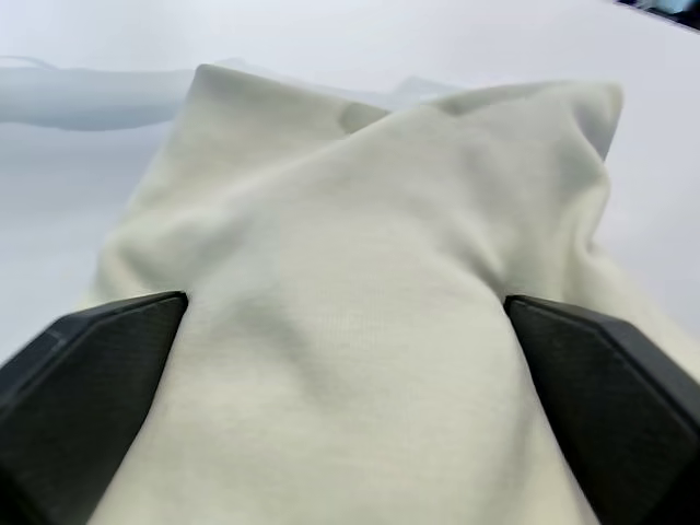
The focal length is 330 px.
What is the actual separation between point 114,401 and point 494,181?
0.376ft

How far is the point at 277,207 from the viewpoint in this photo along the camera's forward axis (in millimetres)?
94

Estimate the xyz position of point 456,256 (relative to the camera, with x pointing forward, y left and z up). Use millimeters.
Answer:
(92, -30, 6)

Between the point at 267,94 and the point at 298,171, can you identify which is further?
the point at 267,94

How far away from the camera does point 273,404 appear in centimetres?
7.2

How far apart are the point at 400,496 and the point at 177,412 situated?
0.051 meters

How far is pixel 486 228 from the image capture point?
98 mm

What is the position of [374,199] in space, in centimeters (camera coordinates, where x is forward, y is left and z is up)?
(9.5, -0.7, 2.3)

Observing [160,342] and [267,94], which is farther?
[267,94]

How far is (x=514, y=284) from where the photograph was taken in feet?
0.309

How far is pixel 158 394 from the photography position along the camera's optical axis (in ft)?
0.262

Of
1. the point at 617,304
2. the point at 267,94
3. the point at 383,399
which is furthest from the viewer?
the point at 267,94

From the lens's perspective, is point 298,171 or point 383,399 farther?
point 298,171

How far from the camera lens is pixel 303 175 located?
0.320 feet

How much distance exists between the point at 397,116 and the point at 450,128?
18mm

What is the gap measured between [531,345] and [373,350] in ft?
0.125

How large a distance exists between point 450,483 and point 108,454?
6.7 cm

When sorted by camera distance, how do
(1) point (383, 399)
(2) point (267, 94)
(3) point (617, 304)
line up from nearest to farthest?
(1) point (383, 399) → (3) point (617, 304) → (2) point (267, 94)

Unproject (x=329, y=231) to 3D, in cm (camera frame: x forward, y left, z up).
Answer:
(9.0, 0.5, 1.3)

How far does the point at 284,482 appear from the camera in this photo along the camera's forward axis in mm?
65

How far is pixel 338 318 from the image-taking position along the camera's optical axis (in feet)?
0.256

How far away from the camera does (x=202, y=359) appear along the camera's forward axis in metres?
0.082
